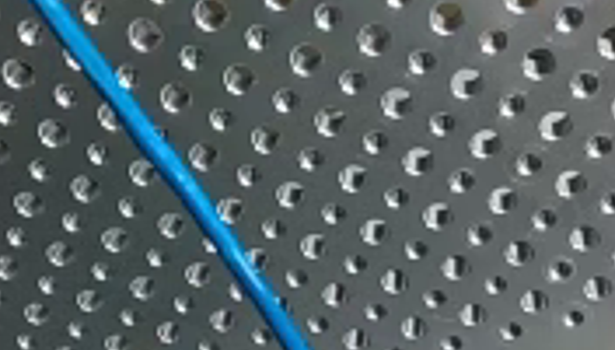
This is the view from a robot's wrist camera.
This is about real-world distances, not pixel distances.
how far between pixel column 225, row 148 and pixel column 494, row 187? That's roughly 8.0 cm.
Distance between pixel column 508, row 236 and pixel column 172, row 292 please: Roughly 11.0 cm.
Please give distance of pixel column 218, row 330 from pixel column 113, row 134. Around 7.8 cm.
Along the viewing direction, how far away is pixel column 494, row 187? The depth is 30.9 cm.
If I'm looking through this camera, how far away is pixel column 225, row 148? Looks like 31.2 cm.
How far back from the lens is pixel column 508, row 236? Roughly 31.8 cm from the viewpoint.
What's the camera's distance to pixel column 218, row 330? 35.1 cm.
